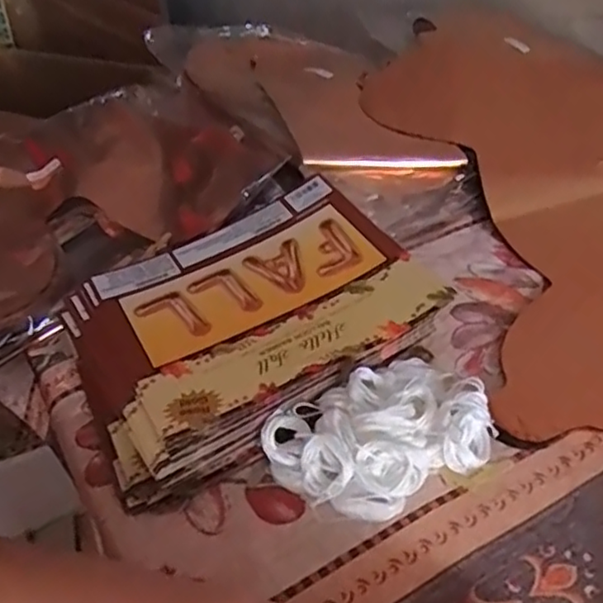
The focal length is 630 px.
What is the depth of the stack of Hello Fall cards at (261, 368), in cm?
39.2
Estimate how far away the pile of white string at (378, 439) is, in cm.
35.8
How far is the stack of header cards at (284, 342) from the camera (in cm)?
43.1
